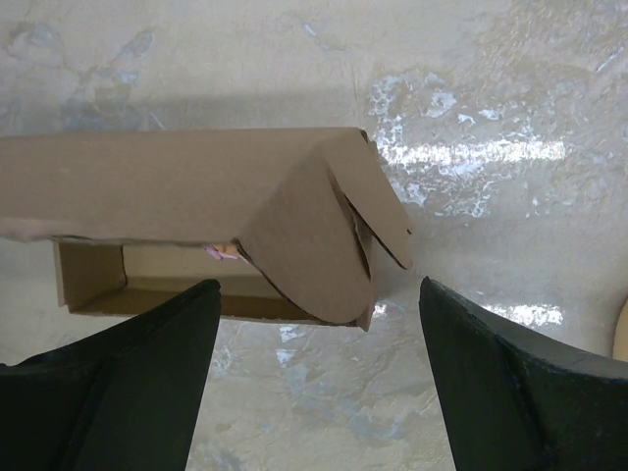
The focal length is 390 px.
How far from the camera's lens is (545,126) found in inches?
8.00

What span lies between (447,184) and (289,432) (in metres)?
0.188

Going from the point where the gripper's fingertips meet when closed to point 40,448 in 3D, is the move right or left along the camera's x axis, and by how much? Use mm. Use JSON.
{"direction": "left", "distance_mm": 42}

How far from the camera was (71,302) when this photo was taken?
235 millimetres

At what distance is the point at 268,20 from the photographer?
0.231m

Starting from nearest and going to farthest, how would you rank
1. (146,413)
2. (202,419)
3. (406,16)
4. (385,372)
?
(146,413)
(406,16)
(385,372)
(202,419)

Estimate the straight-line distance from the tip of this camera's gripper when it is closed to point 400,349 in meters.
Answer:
0.108

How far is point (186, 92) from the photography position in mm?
248

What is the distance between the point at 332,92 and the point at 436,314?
15.3 cm

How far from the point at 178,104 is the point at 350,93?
4.47 inches

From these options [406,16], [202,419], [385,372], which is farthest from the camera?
[202,419]

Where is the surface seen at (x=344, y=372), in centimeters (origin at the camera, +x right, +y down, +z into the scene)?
(1.4, 8.2, 24.3)

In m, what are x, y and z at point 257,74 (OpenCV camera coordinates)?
(-0.039, -0.103, 0.236)

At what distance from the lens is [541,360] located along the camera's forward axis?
7.1 cm

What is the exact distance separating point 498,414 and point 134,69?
0.924 ft

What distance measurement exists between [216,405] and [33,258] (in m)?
0.179

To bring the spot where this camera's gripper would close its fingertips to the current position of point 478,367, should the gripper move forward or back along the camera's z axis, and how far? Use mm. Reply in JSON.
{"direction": "back", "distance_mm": 56}

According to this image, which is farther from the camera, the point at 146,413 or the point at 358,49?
the point at 358,49

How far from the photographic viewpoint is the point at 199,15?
0.241 m

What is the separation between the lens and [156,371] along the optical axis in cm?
9.2

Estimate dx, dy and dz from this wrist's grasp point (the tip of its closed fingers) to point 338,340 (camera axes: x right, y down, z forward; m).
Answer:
(0.012, 0.044, 0.092)

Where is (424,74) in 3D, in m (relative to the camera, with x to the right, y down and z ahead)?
(0.057, -0.093, 0.214)

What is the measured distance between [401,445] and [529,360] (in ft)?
0.647

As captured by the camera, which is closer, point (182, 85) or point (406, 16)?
point (406, 16)

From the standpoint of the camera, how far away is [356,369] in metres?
0.241

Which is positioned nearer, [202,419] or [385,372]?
[385,372]

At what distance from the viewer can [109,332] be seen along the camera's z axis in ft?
0.305
